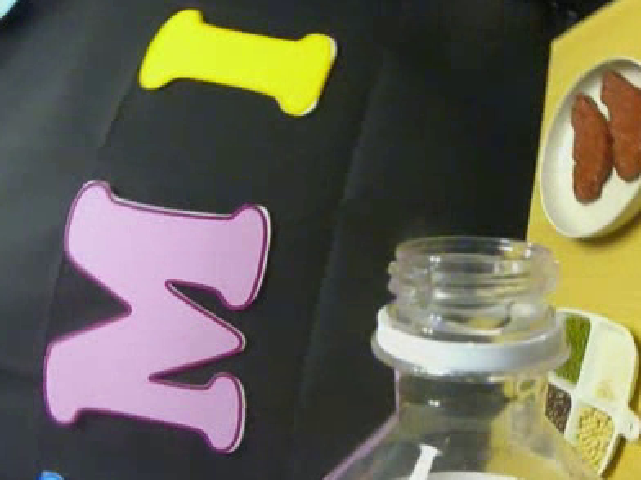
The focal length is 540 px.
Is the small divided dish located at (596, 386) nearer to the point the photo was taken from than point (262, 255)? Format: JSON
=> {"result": true}
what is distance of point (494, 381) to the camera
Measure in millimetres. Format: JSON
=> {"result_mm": 80}
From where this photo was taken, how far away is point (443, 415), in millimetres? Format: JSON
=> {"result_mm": 85}
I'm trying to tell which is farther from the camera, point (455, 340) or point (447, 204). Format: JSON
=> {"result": "point (447, 204)"}
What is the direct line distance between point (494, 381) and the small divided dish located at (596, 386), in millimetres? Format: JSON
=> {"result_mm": 409}
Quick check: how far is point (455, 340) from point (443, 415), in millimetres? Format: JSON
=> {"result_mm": 17}
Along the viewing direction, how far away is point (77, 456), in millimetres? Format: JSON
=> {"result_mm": 623}
